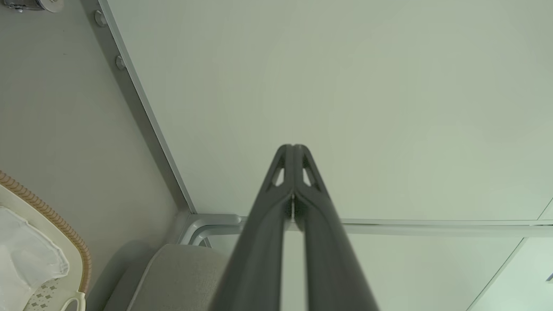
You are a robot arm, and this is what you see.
### Could you work out the distance between the spot at (31, 171) and the spot at (360, 225), in cm?
approximately 85.5 centimeters

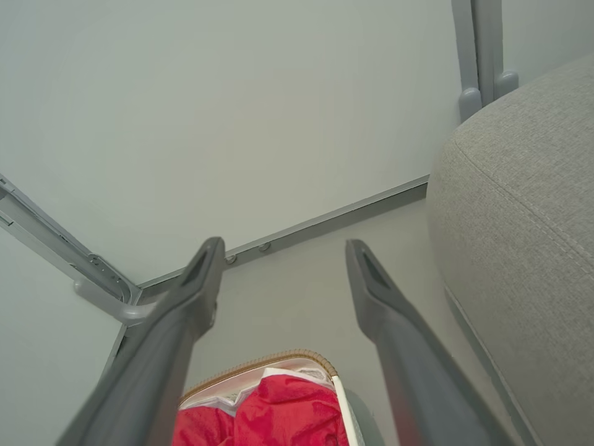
### Could you work out the distance between the spot at (385, 240) and the spot at (346, 339), in cm?
approximately 25.0 centimeters

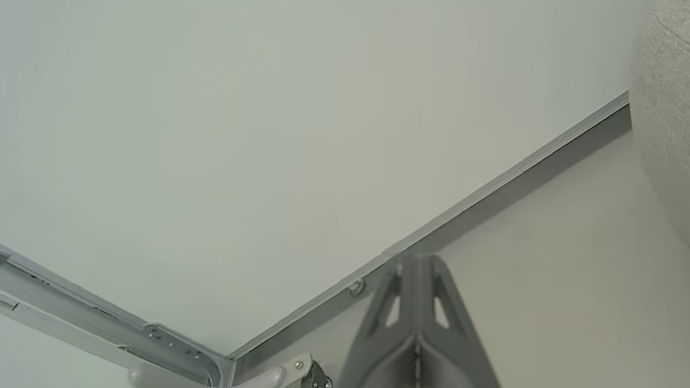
### Could you work out the distance between the spot at (262, 115) and the spot at (121, 125), in cm?
approximately 17.9 centimeters

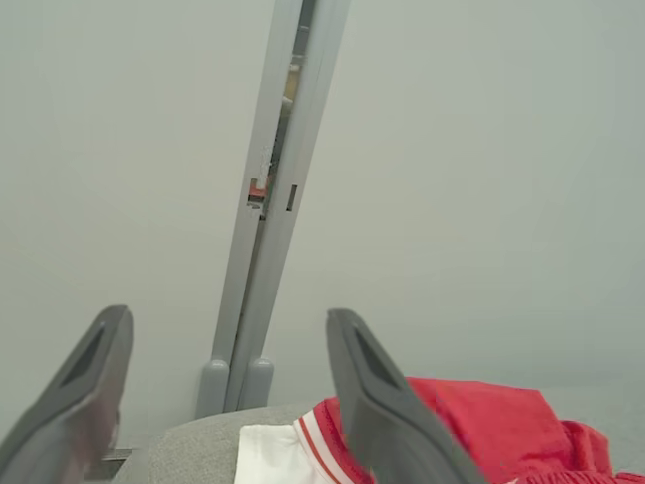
### Could you work out the distance between the spot at (309, 266) and the spot at (464, 477), in cm?
approximately 61.4 centimeters

